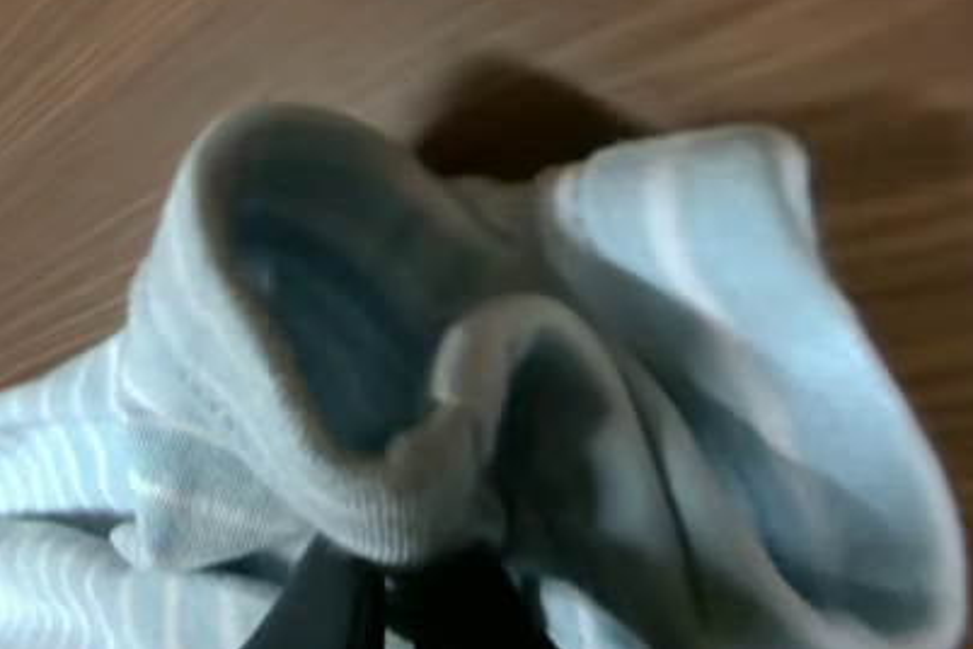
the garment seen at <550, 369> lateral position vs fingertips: Right 0.6 inches.
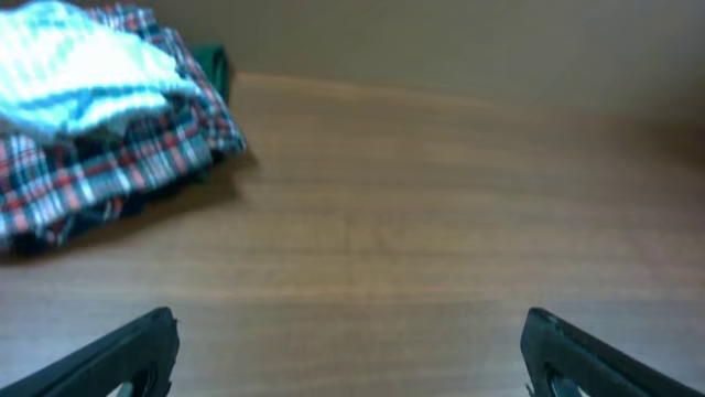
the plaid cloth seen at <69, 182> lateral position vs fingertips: Left 8.9 inches.
